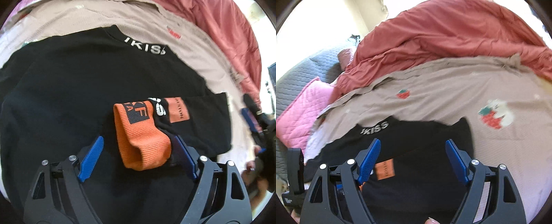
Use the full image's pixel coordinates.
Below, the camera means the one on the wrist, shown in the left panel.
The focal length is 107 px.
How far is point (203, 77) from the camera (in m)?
0.23
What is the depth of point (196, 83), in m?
0.21
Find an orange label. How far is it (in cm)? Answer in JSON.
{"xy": [178, 110], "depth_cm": 16.3}
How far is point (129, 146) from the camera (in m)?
0.11
